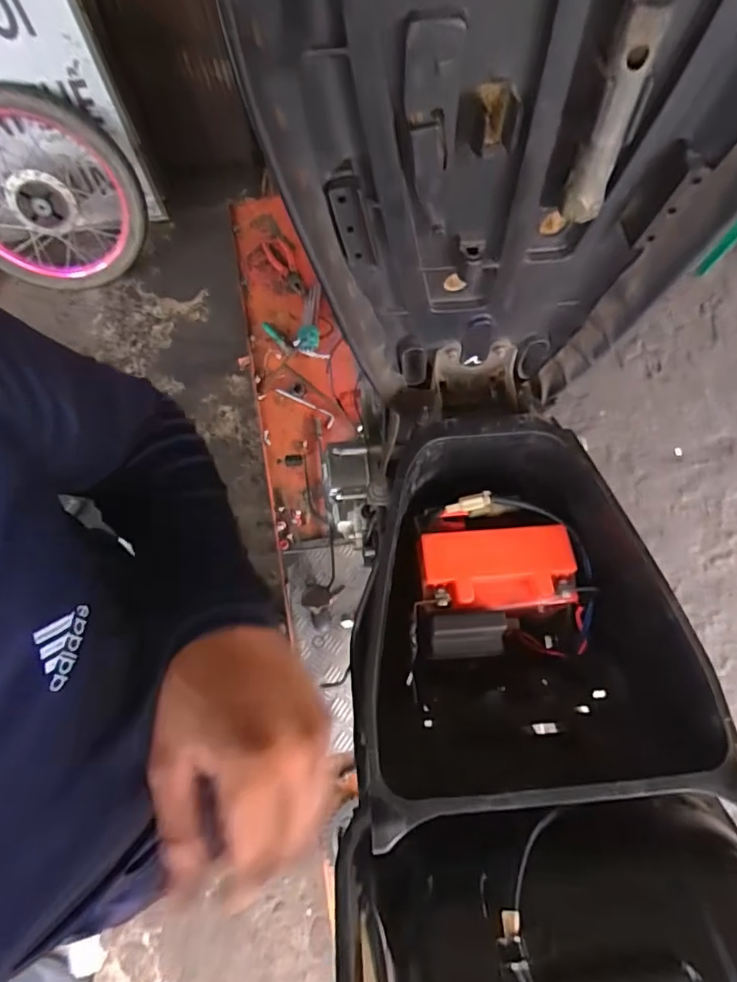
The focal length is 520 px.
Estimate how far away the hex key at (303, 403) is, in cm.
116.8
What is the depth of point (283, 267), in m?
1.24
